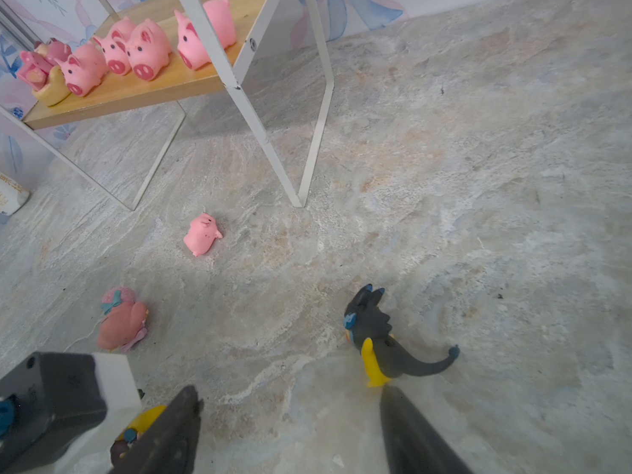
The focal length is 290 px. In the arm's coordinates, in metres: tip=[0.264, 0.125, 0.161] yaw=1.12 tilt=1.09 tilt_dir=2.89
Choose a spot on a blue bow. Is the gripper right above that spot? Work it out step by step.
Blue bow: pixel (108, 306)
Going straight down, the gripper lands at: (364, 426)
Gap right in the picture ≈ -0.265 m
Gap up in the picture ≈ 0.106 m
Picture right, in the arm's axes = (cos(yaw), sin(yaw)) = (cos(1.12), sin(1.12)) = (0.436, 0.900)
Picture up, in the arm's axes = (-sin(yaw), cos(yaw)) = (-0.900, 0.436)
Move = gap right × picture right + gap up × picture up = -0.265 × (0.436, 0.900) + 0.106 × (-0.900, 0.436) = (-0.211, -0.192) m
Target = tip + move = (0.264, 0.125) + (-0.211, -0.192) = (0.053, -0.067) m
Distance to move = √((-0.211)² + (-0.192)²) = 0.285 m
Lined up (within 0.02 m)? 0.285 ≥ 0.02, so no
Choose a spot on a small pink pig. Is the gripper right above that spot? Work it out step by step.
Small pink pig: pixel (202, 234)
Going straight down, the gripper lands at: (364, 426)
Gap right in the picture ≈ -0.160 m
Gap up in the picture ≈ 0.178 m
Picture right, in the arm's axes = (cos(yaw), sin(yaw)) = (cos(1.12), sin(1.12)) = (0.436, 0.900)
Picture up, in the arm's axes = (-sin(yaw), cos(yaw)) = (-0.900, 0.436)
Move = gap right × picture right + gap up × picture up = -0.160 × (0.436, 0.900) + 0.178 × (-0.900, 0.436) = (-0.230, -0.066) m
Target = tip + move = (0.264, 0.125) + (-0.230, -0.066) = (0.034, 0.059) m
Distance to move = √((-0.230)² + (-0.066)²) = 0.239 m
Lined up (within 0.02 m)? 0.239 ≥ 0.02, so no
